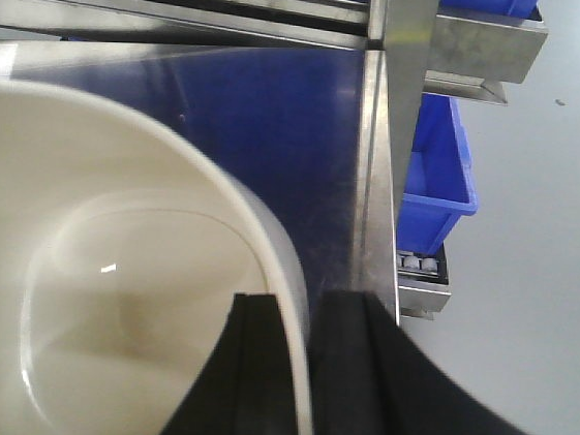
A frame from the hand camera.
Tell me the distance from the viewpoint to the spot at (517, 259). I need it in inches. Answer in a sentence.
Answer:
The camera sees the spot at (517, 259) at a depth of 56.5 inches.
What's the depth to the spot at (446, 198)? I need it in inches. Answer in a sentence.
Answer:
The camera depth at the spot at (446, 198) is 43.4 inches.
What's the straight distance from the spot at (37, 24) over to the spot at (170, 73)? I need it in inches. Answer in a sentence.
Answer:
The spot at (37, 24) and the spot at (170, 73) sit about 7.0 inches from each other.
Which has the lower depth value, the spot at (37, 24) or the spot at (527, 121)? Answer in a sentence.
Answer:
Of the spot at (37, 24) and the spot at (527, 121), nearest the camera position is the spot at (37, 24).
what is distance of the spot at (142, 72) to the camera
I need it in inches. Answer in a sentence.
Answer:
The camera is separated from the spot at (142, 72) by 19.7 inches.
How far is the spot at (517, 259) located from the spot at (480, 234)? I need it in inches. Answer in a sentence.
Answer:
The vector from the spot at (517, 259) to the spot at (480, 234) has a length of 4.8 inches.
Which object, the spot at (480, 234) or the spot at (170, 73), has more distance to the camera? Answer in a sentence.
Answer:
Of the pair the spot at (480, 234) and the spot at (170, 73), the one farther out is the spot at (480, 234).
